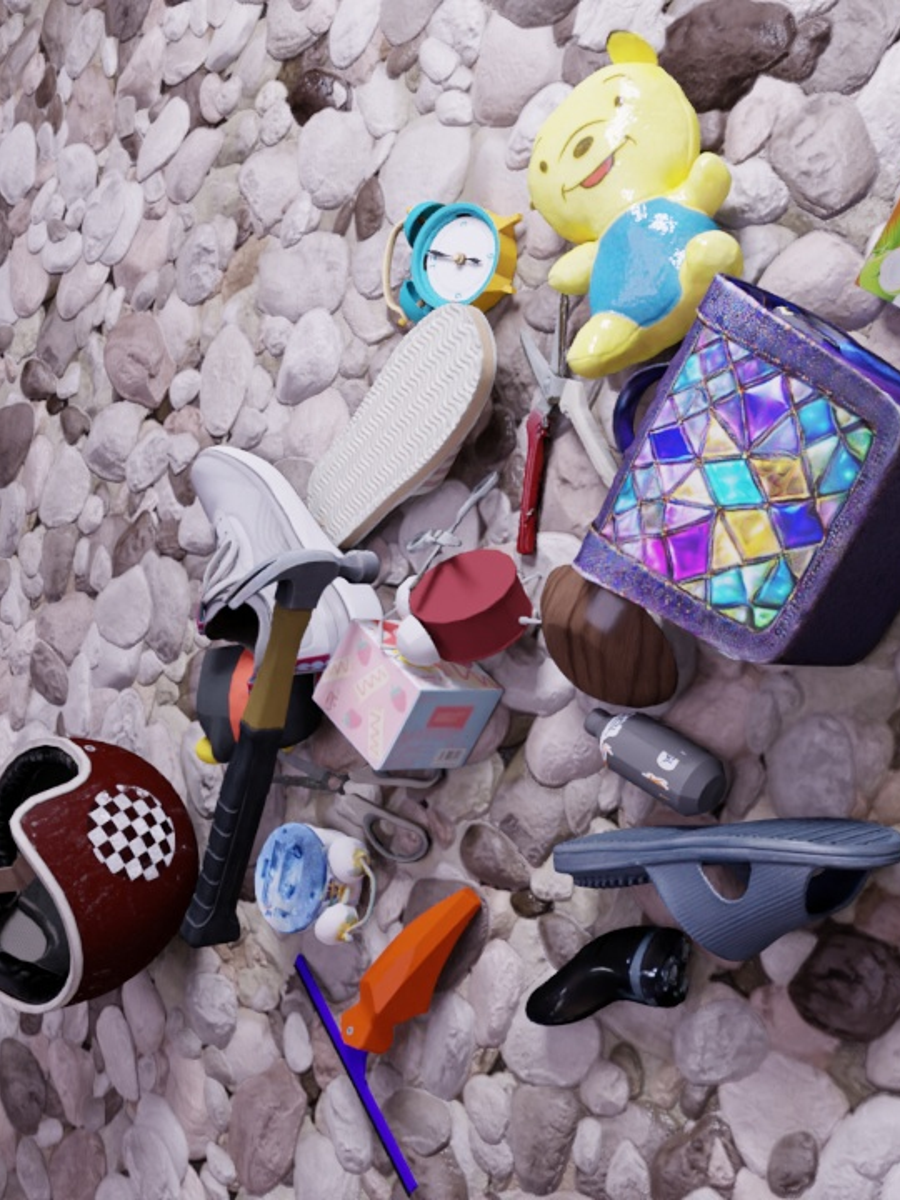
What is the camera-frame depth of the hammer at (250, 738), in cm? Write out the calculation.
Edge pixels: (332, 550), (182, 938)
Actual size parallel to the image plane ≈ 31.2 cm
Size in the image = √((332 − 182)² + (938 − 550)²) = 416 px
Focal length ≈ 1530 px
Depth = focal length × actual size ÷ size in the image = 1530 × 31.2 ÷ 416 = 114.8 cm
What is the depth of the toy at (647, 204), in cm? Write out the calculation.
Edge pixels: (607, 39), (674, 347)
Actual size parallel to the image plane ≈ 21.9 cm
Size in the image = √((674 − 607)² + (347 − 39)²) = 315 px
Depth = focal length × actual size ÷ size in the image = 1530 × 21.9 ÷ 315 = 106.4 cm
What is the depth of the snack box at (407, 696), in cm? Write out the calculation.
Edge pixels: (329, 661), (475, 749)
Actual size parallel to the image plane ≈ 13.0 cm
Size in the image = √((475 − 329)² + (749 − 661)²) = 170 px
Depth = focal length × actual size ÷ size in the image = 1530 × 13.0 ÷ 170 = 117.0 cm
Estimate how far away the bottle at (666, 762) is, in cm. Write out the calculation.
Edge pixels: (587, 714), (725, 802)
Actual size parallel to the image plane ≈ 11.1 cm
Size in the image = √((725 − 587)² + (802 − 714)²) = 164 px
Depth = focal length × actual size ÷ size in the image = 1530 × 11.1 ÷ 164 = 103.6 cm
